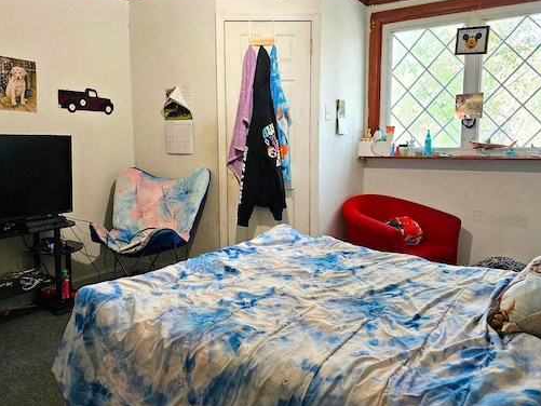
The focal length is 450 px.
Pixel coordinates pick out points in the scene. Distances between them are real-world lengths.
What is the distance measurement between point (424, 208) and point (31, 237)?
9.95ft

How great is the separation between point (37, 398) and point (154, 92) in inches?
99.6

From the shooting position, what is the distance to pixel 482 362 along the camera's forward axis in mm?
1171

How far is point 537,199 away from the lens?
3.48 m

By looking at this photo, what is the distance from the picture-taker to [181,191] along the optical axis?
11.6 feet

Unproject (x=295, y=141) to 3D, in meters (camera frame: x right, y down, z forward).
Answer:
(0.19, -0.48, 3.53)

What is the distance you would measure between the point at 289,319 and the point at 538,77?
312 cm

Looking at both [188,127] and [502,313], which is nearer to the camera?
[502,313]

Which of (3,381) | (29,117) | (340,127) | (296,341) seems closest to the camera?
(296,341)

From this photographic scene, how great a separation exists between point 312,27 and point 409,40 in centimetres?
105

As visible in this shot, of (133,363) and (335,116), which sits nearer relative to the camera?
(133,363)

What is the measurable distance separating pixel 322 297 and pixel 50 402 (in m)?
1.35

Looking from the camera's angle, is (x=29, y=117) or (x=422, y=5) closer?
(x=29, y=117)

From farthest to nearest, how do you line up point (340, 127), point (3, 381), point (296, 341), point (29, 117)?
point (340, 127) → point (29, 117) → point (3, 381) → point (296, 341)

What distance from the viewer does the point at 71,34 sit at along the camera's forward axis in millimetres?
3374

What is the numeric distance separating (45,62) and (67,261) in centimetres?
146

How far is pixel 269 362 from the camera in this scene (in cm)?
120

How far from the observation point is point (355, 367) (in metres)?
1.14

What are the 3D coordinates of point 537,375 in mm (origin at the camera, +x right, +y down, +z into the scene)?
(634, 410, 1096)

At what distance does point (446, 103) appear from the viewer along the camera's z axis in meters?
3.81

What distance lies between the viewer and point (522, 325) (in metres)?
1.30

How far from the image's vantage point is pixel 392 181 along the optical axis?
160 inches

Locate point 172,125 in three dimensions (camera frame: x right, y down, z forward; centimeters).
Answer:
(-82, -65, 372)
